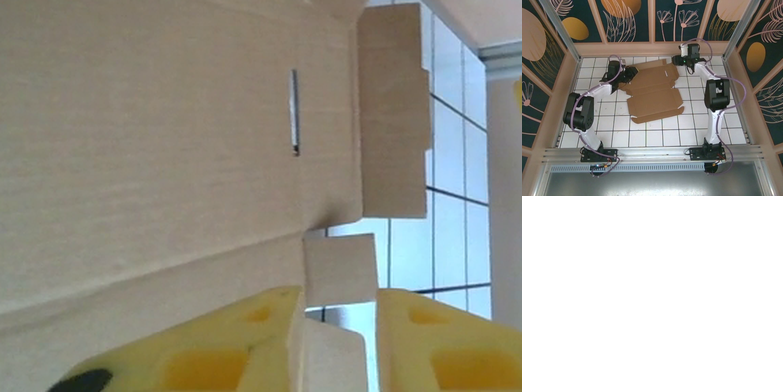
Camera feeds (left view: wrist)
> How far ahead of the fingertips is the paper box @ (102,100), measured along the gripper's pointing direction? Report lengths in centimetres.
14.8 centimetres
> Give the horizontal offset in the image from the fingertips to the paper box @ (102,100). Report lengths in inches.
left by 4.1 inches
